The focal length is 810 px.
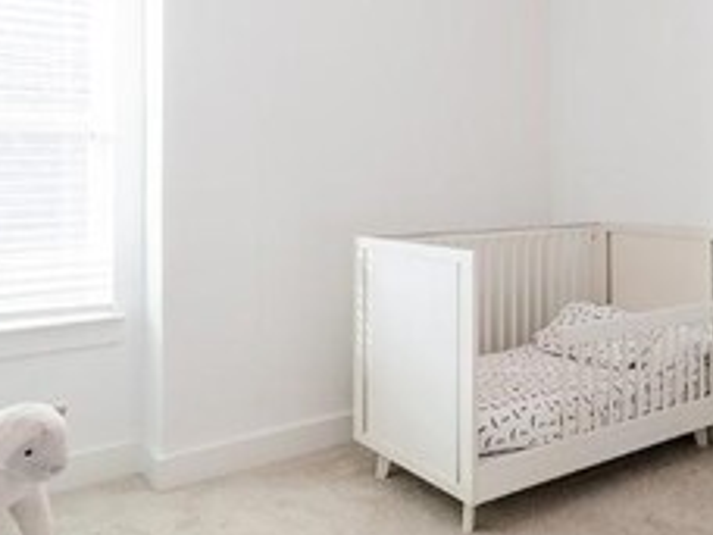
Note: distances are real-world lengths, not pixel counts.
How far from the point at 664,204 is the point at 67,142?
2.29 metres

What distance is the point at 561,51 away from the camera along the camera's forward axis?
3.61m

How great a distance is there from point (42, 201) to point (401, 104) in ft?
4.47

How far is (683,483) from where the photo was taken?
271 cm

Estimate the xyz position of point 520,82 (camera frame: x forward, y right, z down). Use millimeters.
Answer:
(3623, 777, -868)

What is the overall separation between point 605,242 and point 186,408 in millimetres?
1815

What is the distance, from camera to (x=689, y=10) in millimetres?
2965

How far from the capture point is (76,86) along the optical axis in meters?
3.05

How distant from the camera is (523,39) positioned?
3602 millimetres

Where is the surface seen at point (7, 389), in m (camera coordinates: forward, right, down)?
(2.99, -1.10, 0.37)

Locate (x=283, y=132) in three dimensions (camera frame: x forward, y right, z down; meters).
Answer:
(3.09, -0.25, -0.52)

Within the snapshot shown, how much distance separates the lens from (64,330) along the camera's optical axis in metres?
3.05

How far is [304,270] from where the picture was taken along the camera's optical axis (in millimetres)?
3197

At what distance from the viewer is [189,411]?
9.89 feet

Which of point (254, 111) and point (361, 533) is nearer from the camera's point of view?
point (361, 533)

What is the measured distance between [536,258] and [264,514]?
4.88 ft

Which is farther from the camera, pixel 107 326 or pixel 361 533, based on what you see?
pixel 107 326

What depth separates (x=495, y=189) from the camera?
11.9 feet

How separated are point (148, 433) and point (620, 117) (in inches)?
87.5

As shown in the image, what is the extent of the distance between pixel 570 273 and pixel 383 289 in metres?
1.06
